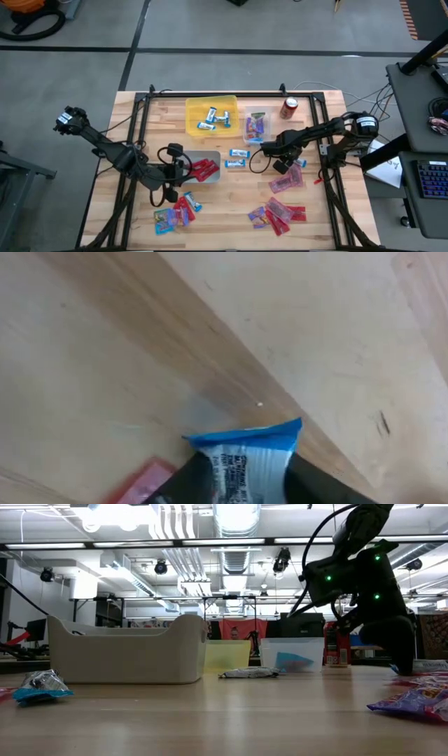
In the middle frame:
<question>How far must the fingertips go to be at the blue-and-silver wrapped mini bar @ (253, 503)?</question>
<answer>1.6 centimetres.</answer>
